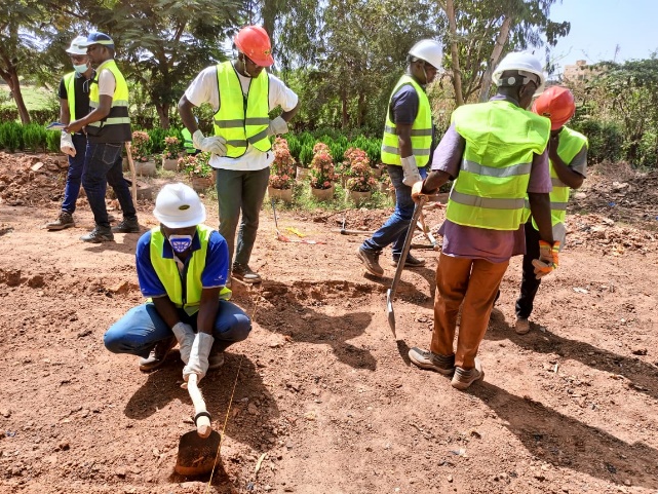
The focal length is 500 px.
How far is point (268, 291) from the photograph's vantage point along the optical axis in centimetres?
399

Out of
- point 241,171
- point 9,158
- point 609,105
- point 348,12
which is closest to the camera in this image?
point 241,171

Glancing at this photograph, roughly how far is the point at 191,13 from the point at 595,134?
9933mm

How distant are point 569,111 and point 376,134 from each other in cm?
1202

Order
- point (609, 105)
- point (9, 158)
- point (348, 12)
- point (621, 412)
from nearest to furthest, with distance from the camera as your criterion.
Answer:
point (621, 412)
point (9, 158)
point (609, 105)
point (348, 12)

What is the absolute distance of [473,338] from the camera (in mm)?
2797

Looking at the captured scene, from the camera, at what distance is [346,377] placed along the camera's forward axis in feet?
9.90

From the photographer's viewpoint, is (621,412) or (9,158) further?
(9,158)

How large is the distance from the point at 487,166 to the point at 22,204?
6.05m

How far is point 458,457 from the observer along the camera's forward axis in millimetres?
2471

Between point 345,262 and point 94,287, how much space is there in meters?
2.17

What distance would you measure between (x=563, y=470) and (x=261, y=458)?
1457mm

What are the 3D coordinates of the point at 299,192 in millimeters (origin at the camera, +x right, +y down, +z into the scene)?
(-468, -854, 7848)

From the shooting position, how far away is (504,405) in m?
2.87

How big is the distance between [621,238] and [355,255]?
3345 mm

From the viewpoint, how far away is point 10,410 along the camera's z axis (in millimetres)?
2549

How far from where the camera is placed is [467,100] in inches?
637

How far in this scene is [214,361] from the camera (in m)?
2.84

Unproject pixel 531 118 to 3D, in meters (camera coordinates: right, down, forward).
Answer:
(0.97, -0.61, 2.39)

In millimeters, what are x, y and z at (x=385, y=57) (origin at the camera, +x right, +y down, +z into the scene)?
(1551, -5220, 13735)

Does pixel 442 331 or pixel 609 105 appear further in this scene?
pixel 609 105

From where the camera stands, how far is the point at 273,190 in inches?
287

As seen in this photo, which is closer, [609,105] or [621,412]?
[621,412]
